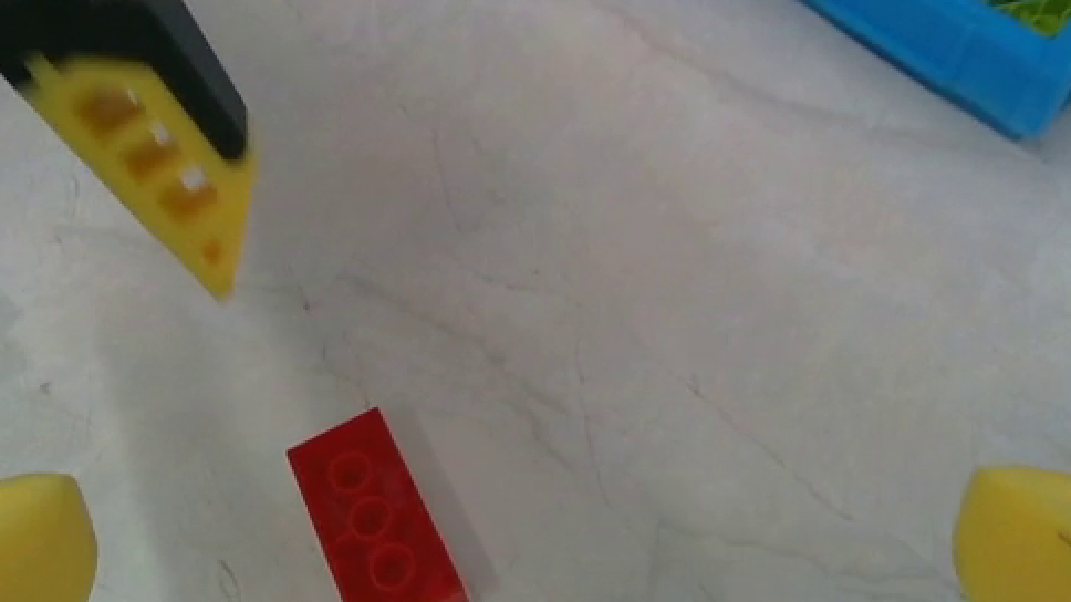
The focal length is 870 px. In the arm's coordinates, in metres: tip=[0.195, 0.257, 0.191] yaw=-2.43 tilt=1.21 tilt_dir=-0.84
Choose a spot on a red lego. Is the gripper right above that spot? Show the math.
Red lego: at (379, 530)
Going straight down, the gripper lands: below the image
Offset right in the image ~ -0.046 m
Offset up in the image ~ 0.063 m
Image right, in the arm's axes = (cos(yaw), sin(yaw)) = (cos(-2.43), sin(-2.43)) = (-0.757, -0.653)
Image up, in the arm's axes = (-sin(yaw), cos(yaw)) = (0.653, -0.757)
Move = offset right * image right + offset up * image up = -0.046 * (-0.757, -0.653) + 0.063 * (0.653, -0.757) = (0.076, -0.018) m
Target = tip + move = (0.195, 0.257) + (0.076, -0.018) = (0.271, 0.239) m
Distance to move = sqrt(0.076**2 + (-0.018)**2) = 0.078 m
Lined up (within 0.02 m)? 0.078 >= 0.02, so no
